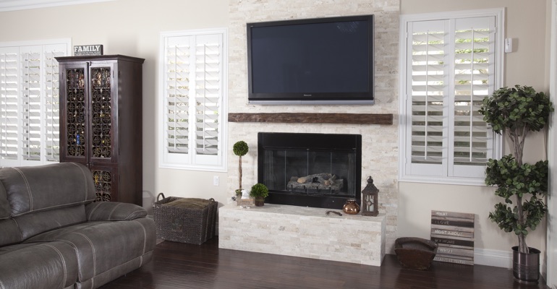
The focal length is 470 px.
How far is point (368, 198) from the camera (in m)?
4.680
